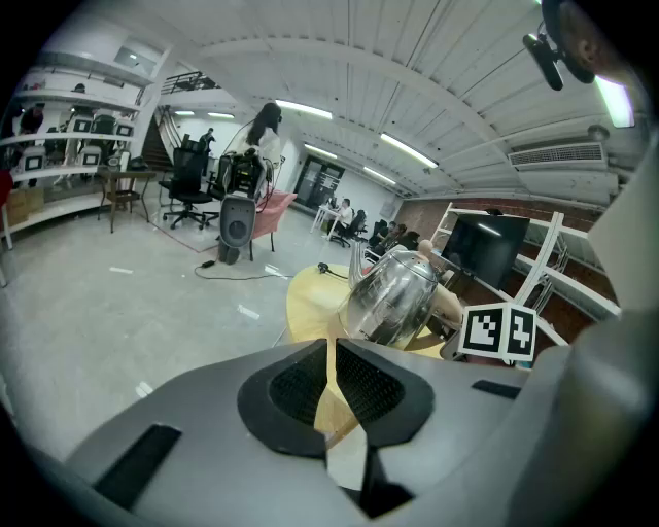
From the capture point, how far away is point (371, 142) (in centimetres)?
339.9

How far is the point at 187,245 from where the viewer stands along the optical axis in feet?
4.51

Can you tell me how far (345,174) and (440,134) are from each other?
11.404 ft

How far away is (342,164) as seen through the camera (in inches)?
190.78

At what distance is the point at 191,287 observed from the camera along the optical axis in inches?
39.73

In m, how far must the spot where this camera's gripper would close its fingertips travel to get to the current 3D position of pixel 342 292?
0.35

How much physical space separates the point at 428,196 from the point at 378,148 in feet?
7.20

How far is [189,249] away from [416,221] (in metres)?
5.53

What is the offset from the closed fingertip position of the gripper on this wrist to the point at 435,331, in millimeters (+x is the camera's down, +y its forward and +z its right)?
(68, 118, 175)

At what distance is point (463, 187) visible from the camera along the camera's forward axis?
3009 millimetres

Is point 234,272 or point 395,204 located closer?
point 234,272

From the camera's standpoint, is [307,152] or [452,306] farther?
[307,152]

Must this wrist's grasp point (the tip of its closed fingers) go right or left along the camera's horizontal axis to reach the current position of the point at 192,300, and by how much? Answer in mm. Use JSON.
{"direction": "left", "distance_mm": 1055}

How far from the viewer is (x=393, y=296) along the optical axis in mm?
222

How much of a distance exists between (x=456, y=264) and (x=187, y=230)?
3.52 metres

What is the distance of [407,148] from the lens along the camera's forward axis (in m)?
2.31

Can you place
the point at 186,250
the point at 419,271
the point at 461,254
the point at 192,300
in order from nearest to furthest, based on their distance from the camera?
the point at 419,271
the point at 192,300
the point at 186,250
the point at 461,254

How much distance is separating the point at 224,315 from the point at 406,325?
122.8 cm

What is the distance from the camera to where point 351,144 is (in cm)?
402.9

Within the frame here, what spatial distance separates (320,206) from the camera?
3.94 metres

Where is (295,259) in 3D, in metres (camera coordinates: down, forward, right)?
(-0.036, 2.246, -0.517)

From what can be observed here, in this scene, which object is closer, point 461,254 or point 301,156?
point 461,254

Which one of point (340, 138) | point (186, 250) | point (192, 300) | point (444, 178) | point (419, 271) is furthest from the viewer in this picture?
point (340, 138)

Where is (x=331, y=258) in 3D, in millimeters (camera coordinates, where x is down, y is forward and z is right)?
(-67, 2934, 15)

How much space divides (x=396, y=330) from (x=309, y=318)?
0.568 ft

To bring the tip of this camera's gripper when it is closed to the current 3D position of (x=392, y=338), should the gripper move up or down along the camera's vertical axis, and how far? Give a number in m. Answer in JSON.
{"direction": "down", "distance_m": 0.068}

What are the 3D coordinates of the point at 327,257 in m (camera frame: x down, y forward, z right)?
(-0.085, 2.891, -0.043)
